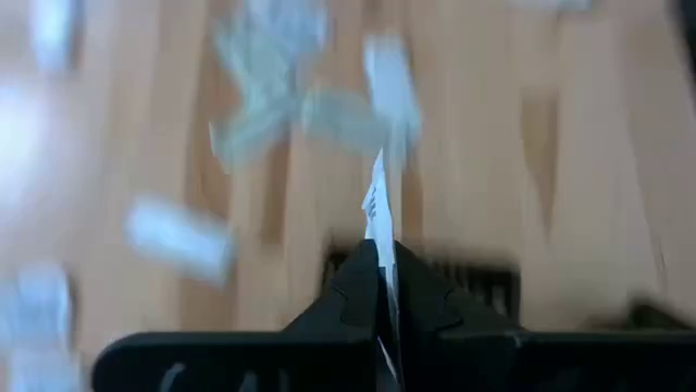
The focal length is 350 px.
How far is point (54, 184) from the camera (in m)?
0.28
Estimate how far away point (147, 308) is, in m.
0.26
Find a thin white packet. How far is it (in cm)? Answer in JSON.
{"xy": [177, 235], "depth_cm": 27.0}
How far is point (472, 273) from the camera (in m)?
0.21
